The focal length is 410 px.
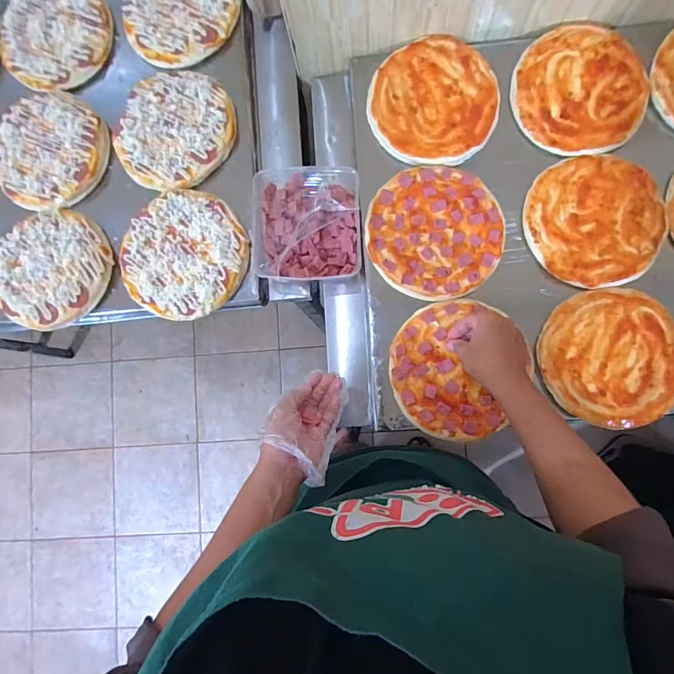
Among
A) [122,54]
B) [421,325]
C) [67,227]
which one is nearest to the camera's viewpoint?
[421,325]

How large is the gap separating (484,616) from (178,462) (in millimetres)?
1409

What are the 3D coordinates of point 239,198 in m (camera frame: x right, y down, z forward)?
(-0.162, -0.229, 0.719)

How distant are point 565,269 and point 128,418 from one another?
1.448 m

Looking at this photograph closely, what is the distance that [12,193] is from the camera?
0.724m

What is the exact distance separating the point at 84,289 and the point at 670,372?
0.882m

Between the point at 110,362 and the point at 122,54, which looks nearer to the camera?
the point at 122,54

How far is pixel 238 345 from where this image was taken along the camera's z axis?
146.5 cm

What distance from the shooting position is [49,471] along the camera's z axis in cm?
147.6

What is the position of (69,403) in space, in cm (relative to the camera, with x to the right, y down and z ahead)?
(-95.6, 24.6, 150.1)

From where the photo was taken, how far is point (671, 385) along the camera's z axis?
0.571 metres

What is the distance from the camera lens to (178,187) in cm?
68.5

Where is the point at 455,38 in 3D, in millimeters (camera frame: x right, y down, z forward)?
(185, -459, 666)

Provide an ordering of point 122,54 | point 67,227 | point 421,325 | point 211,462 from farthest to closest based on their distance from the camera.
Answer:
point 211,462
point 122,54
point 67,227
point 421,325

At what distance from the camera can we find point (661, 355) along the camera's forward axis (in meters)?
0.574

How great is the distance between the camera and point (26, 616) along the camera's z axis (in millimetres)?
1405

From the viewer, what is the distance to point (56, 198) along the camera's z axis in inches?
28.10

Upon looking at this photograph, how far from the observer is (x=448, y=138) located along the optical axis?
656 millimetres

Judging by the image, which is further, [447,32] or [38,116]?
[38,116]

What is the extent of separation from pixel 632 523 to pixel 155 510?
146.8 centimetres

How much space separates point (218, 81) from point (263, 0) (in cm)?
15.6

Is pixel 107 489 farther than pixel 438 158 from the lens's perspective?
Yes

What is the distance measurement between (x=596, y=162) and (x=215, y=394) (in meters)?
1.208
